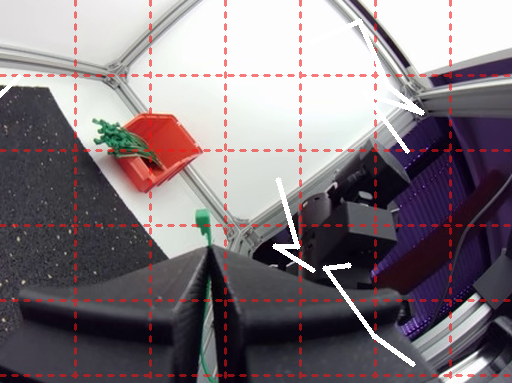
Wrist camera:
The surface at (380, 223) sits 0.172 metres from the camera.
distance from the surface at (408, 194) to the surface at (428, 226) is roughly 0.475 metres
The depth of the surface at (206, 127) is 0.829 metres.
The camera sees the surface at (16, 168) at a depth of 0.278 metres.
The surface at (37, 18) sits 0.350 metres from the camera.
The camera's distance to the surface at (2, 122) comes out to 0.281 metres.
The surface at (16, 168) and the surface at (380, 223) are 0.451 metres apart.
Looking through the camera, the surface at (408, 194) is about 2.453 metres away.
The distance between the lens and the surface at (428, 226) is 2.505 metres.
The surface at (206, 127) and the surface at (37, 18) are 0.597 metres apart.
